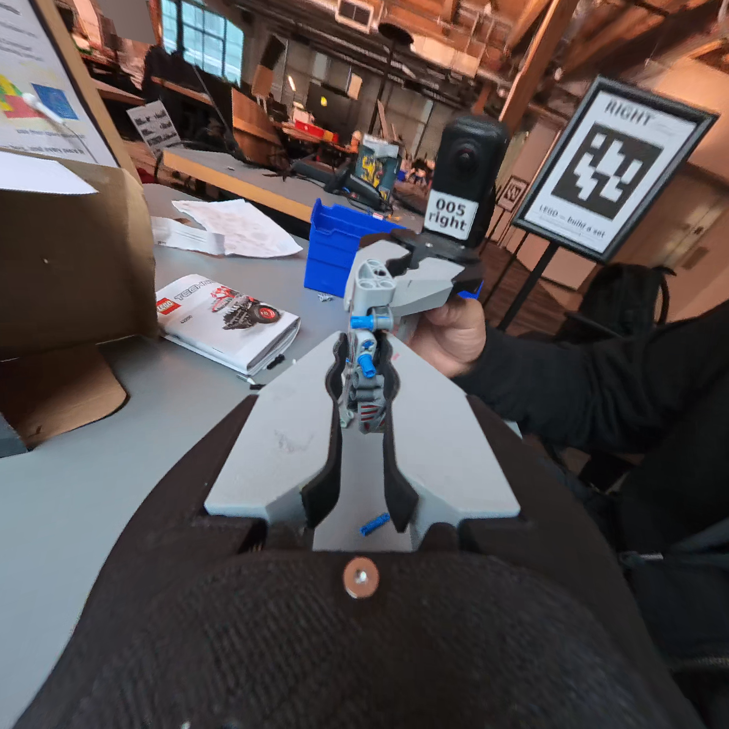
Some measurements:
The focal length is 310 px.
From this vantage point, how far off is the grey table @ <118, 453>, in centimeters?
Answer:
19.6 centimeters
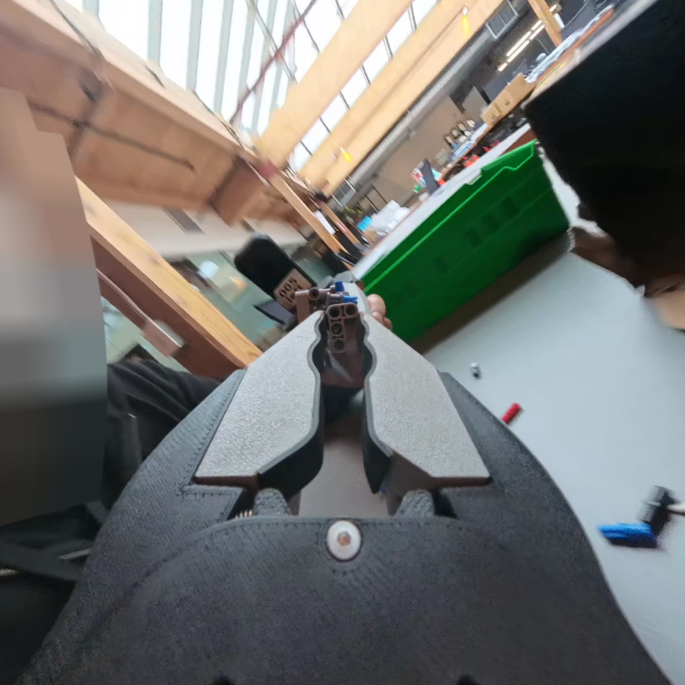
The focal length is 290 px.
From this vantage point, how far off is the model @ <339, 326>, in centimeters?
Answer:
14.7 centimeters
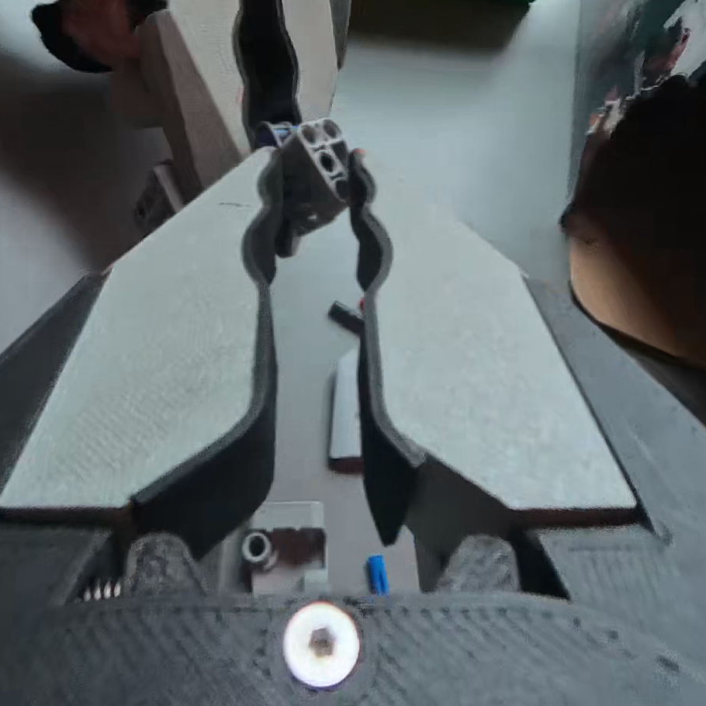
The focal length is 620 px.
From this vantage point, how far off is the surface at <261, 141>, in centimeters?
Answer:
15.6 centimeters
